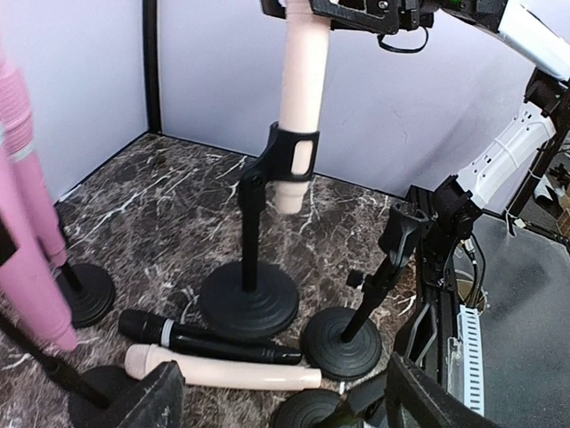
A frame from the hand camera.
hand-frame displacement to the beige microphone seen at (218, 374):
left by 0.070 metres, down by 0.205 metres and forward by 0.150 metres
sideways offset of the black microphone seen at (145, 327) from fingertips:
left by 0.165 metres
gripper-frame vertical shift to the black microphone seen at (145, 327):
down by 0.174 metres
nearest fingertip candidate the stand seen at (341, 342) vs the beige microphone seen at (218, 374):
the beige microphone
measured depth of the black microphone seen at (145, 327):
0.334 metres
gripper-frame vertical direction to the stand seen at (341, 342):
down
